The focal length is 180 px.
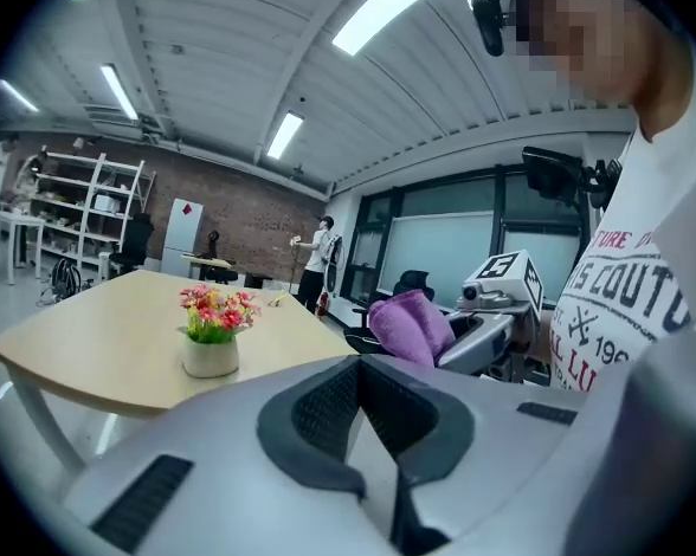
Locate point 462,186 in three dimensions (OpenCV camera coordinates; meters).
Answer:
(1.603, -1.289, 2.060)

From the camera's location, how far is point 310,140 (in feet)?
8.16

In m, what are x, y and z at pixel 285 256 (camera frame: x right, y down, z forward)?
(-1.505, -0.521, 4.199)

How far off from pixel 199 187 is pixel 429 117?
424.7 cm

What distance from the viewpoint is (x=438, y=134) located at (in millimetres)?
1737

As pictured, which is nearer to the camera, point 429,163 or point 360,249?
point 429,163

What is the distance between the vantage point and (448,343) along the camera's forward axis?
0.498 feet

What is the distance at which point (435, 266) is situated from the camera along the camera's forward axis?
90.12 inches

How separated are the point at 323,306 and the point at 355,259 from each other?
118.9cm

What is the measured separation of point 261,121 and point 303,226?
8.182 feet

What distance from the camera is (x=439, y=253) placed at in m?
2.25

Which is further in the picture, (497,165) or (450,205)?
(450,205)

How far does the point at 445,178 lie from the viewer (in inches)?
86.44

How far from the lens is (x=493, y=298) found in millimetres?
175

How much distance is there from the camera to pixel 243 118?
2026mm

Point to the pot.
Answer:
(211, 355)

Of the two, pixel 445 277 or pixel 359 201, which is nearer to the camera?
pixel 445 277

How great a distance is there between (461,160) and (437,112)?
0.66m

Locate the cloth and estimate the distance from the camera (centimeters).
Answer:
[406,327], 14.6 centimeters
